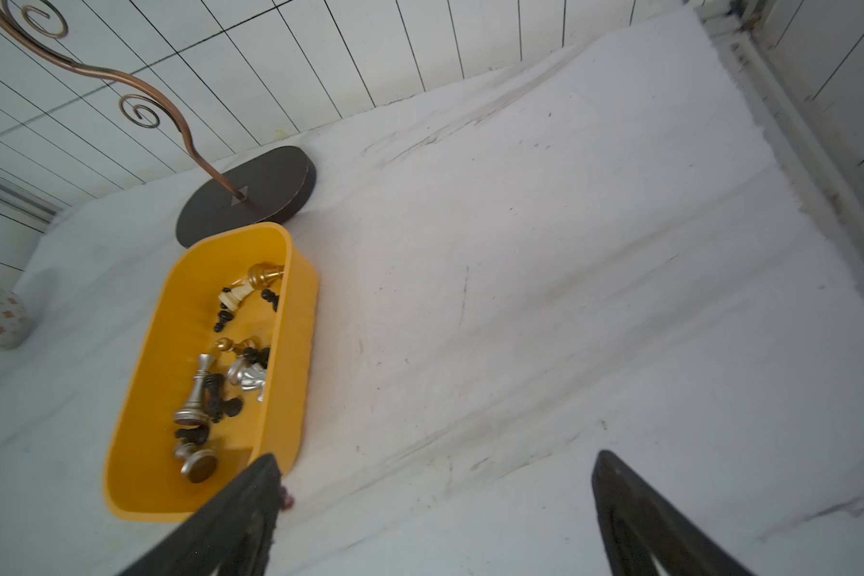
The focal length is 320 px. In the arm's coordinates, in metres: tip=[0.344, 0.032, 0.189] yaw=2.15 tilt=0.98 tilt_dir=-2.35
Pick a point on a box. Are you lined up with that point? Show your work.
Box: pixel (294, 349)
Spot straight below the gripper: (502, 471)
Gap right in the picture: about -0.176 m
Gap up in the picture: about 0.090 m
Picture right, in the arm's axes = (cos(yaw), sin(yaw)) = (cos(2.15), sin(2.15)) = (-0.547, 0.837)
Picture up, in the arm's axes = (-sin(yaw), cos(yaw)) = (-0.837, -0.547)
Move = gap right * picture right + gap up * picture up = -0.176 * (-0.547, 0.837) + 0.090 * (-0.837, -0.547) = (0.021, -0.197) m
Goal = tip + move = (0.344, 0.032) + (0.021, -0.197) = (0.365, -0.165) m
Distance to move = sqrt(0.021^2 + (-0.197)^2) = 0.198 m
Lined up (within 0.02 m)? 0.198 >= 0.02, so no
